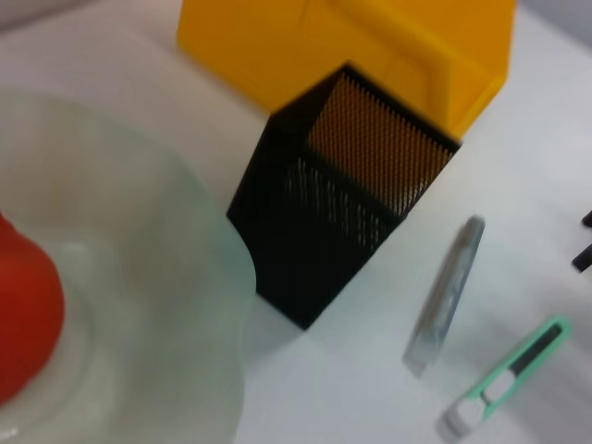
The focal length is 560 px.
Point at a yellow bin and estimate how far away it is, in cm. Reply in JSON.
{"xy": [459, 48], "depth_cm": 43.5}
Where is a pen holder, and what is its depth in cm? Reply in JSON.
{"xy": [307, 213], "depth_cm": 26.2}
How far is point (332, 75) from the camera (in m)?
0.28
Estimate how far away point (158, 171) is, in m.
0.29
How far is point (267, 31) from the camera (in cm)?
36.7
